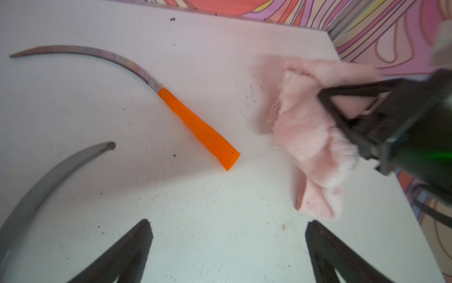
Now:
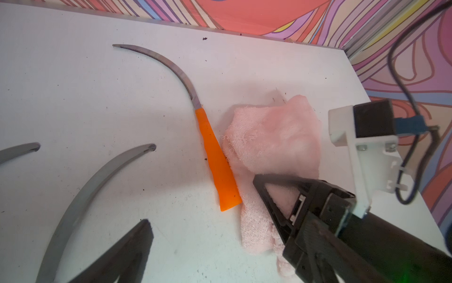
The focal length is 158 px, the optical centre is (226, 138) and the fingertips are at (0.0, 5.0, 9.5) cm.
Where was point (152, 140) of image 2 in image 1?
[111, 137]
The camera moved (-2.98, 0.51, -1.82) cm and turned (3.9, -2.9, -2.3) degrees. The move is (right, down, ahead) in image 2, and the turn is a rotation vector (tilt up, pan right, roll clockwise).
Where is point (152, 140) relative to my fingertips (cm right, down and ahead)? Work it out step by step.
In image 1: (111, 137)
Lens distortion: small
With the camera's turn undone = (111, 137) rotated by (-3.9, 2.9, 2.3) degrees = (123, 143)
Parallax in x = 123 - 152 = -29 px
Pixels from centre = 123 - 226 = -103 px
Depth = (focal length × move right - pixels from centre × move ahead) / parallax = (158 × (-2.98) - (-103) × (-1.82)) / (-29) = (-470.84 - 187.46) / (-29) = -658.3 / (-29) = 22.7 cm
Right of the camera = (x - centre x) × depth / focal length = (152 - 226) × 22.7 / 158 = -10.6 cm
Down from the camera = (y - centre y) × depth / focal length = (140 - 138) × 22.7 / 158 = 0.3 cm
Offset = (right, down, depth) - fingertips = (-10.6, 0.3, 22.7) - (0.0, 5.0, 9.5) = (-10.6, -4.7, 13.2) cm
Between the fingers? no
